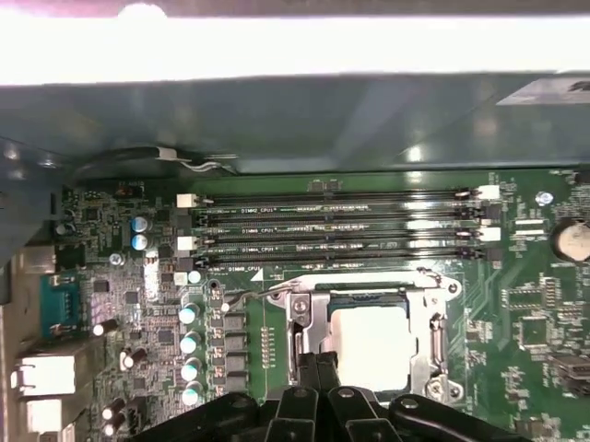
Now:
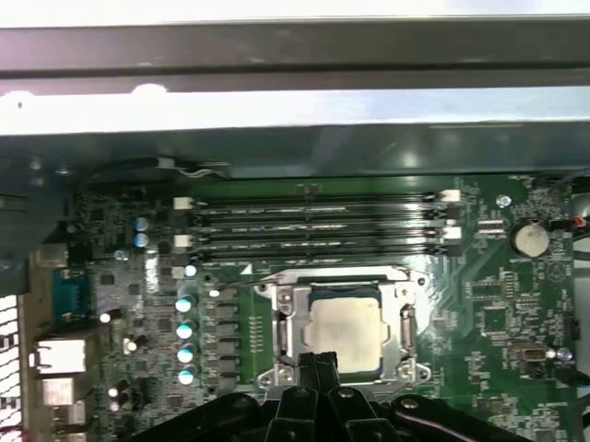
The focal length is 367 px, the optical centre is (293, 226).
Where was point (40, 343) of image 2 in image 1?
[23, 361]
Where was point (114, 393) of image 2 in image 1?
[109, 415]
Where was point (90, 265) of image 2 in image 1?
[82, 270]
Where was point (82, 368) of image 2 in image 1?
[71, 389]
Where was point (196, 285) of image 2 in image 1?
[201, 293]
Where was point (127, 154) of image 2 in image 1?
[122, 141]
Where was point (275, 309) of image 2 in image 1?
[289, 320]
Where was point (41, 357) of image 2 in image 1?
[25, 377]
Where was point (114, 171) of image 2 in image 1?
[107, 162]
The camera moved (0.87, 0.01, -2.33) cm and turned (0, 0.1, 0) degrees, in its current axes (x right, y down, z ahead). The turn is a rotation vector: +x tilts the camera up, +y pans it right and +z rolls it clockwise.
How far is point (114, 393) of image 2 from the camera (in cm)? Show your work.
Same point in image 1: (109, 415)
Lens distortion: small
Without the rotation = (109, 415) rotated by (0, -0.1, 0) degrees = (108, 415)
Disparity in y = 415 - 393 = 22 px
Pixels from centre = 415 - 226 = 189 px
Depth = (focal length * move down - pixels from centre * move ahead) / disparity = (367 * 0.01 - 189 * (-2.33)) / 22 = (3.67 - (-440.37)) / 22 = 444.04 / 22 = 20.2 cm
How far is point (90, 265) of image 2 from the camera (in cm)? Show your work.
Same point in image 1: (82, 270)
Lens distortion: small
Without the rotation = (82, 270) rotated by (0, -0.1, 0) degrees = (81, 270)
Disparity in x = 81 - 90 = -9 px, too small to triangulate
Depth by eye ~ 21.4 cm
